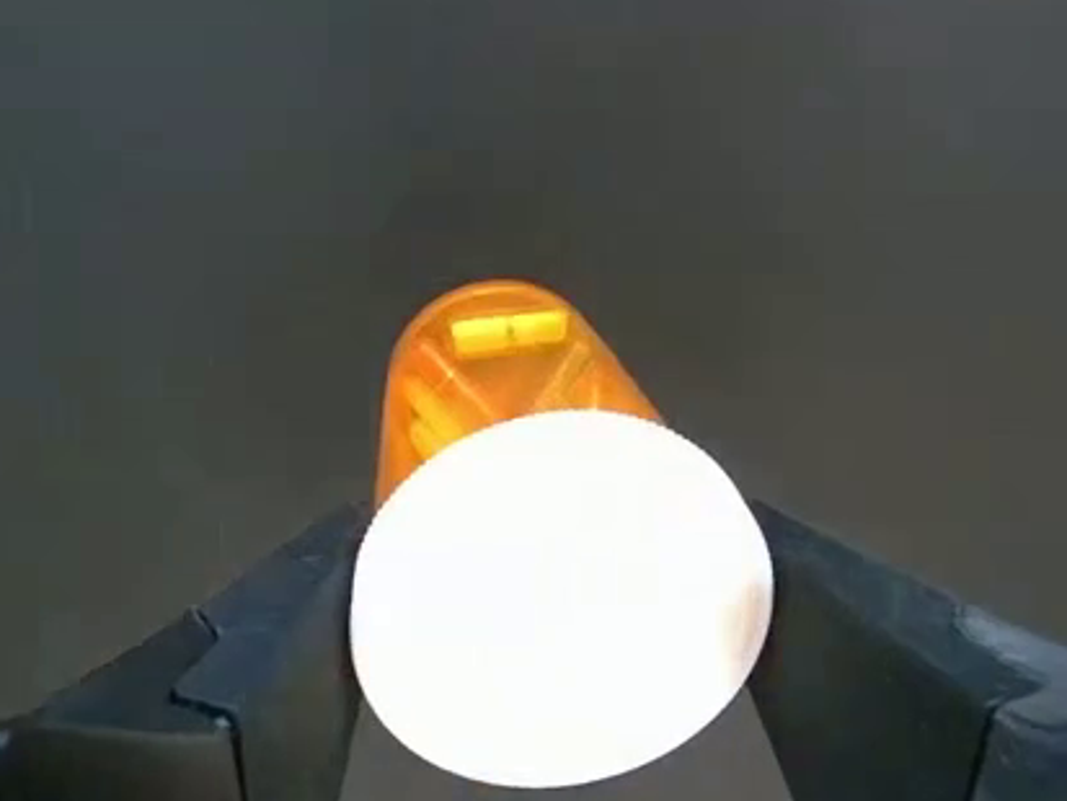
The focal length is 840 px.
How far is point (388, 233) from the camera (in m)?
0.182
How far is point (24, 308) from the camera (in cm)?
19.0
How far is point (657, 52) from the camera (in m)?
0.171
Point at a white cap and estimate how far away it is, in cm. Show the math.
Location: (559, 598)
Opposite edges: (352, 599), (771, 599)
Size in the image = 771 - 352 = 419 px
Actual size ≈ 4.3 cm
Depth = focal length × actual size / size in the image = 840 × 4.3 / 419 = 8.6 cm
